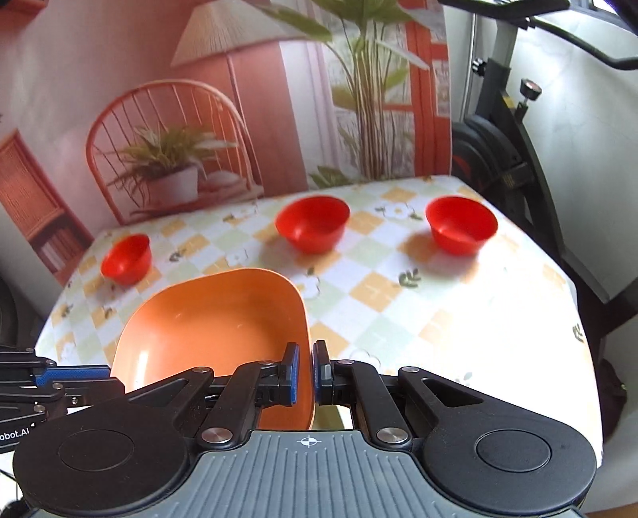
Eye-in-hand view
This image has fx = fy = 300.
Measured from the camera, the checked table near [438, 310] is 36.6 cm away.
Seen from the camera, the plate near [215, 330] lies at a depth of 19.5 cm.
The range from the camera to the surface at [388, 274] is 42.3 cm.
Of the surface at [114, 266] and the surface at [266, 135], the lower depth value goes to the surface at [114, 266].
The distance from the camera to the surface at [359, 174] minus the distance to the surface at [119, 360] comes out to 56.8 cm.
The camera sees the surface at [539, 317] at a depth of 32.2 cm.
